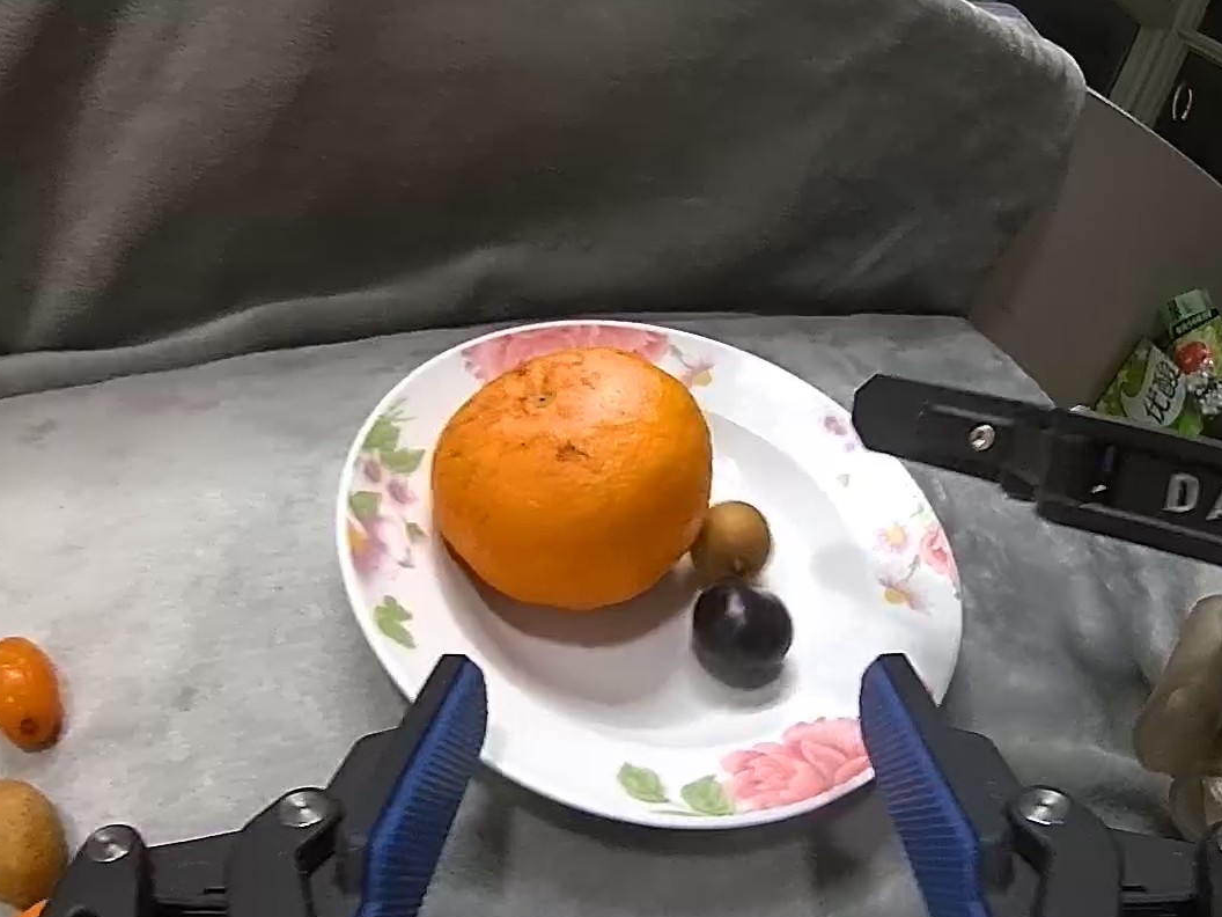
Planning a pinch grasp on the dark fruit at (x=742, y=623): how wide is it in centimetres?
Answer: 2.6 centimetres
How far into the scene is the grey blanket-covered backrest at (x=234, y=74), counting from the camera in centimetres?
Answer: 16.7 centimetres
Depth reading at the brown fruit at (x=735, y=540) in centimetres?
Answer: 19.8 centimetres
